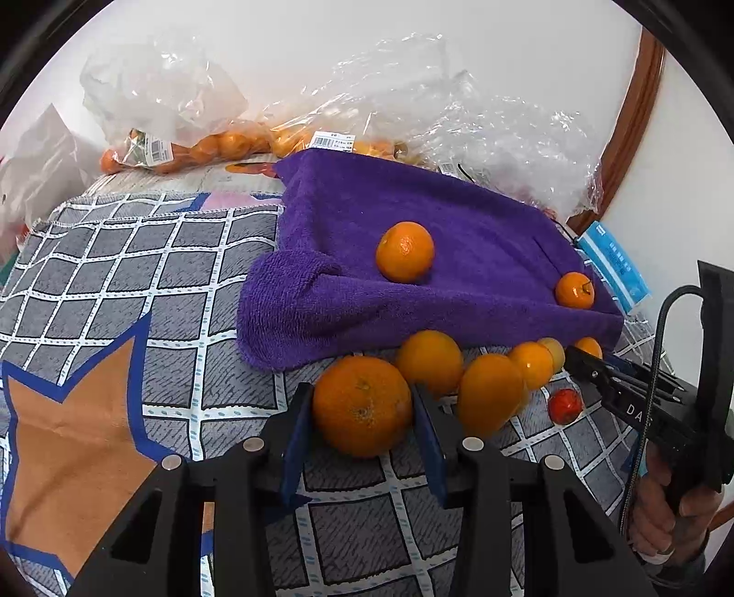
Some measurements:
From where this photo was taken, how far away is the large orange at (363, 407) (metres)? 0.098
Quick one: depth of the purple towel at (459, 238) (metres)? 0.255
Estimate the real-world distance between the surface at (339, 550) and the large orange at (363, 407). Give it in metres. 0.058
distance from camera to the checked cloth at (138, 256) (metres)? 0.149
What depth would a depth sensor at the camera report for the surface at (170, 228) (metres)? 0.173
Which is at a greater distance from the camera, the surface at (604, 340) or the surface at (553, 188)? surface at (553, 188)
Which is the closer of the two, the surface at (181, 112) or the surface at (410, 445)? surface at (410, 445)
